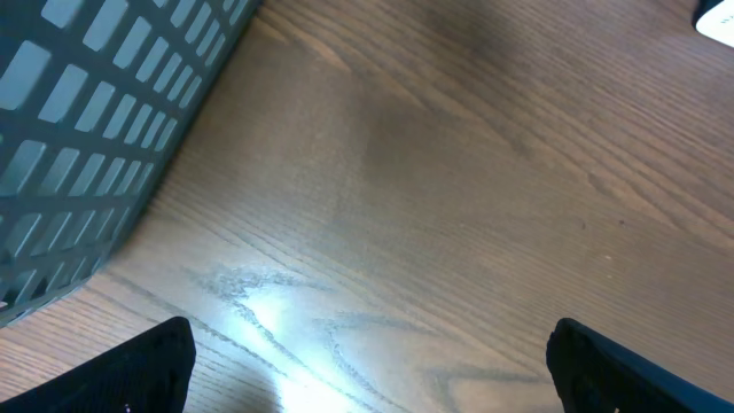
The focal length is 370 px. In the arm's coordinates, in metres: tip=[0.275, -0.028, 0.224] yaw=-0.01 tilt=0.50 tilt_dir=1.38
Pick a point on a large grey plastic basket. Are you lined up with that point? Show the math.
Large grey plastic basket: at (110, 62)
Where the gripper would land: (341, 254)
Error right in the picture ≈ -0.116 m
Error up in the picture ≈ 0.105 m
Picture right, in the arm's axes = (cos(yaw), sin(yaw)) = (cos(-0.01), sin(-0.01)) = (1.000, -0.010)
Picture up, in the arm's axes = (-sin(yaw), cos(yaw)) = (0.010, 1.000)
Move = error right × picture right + error up × picture up = -0.116 × (1.000, -0.010) + 0.105 × (0.010, 1.000) = (-0.115, 0.106) m
Goal = tip + move = (0.275, -0.028) + (-0.115, 0.106) = (0.160, 0.078) m
Distance to move = √((-0.115)² + 0.106²) = 0.156 m
Lined up (within 0.02 m)? 0.156 ≥ 0.02, so no
